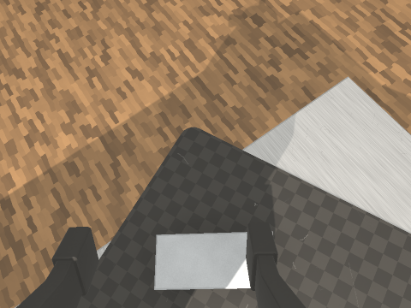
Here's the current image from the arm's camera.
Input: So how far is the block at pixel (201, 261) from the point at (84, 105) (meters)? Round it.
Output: Approx. 1.2 m.
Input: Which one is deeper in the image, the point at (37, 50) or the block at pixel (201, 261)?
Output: The point at (37, 50).
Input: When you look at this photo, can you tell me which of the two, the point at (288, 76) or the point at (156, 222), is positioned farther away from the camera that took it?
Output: The point at (288, 76).
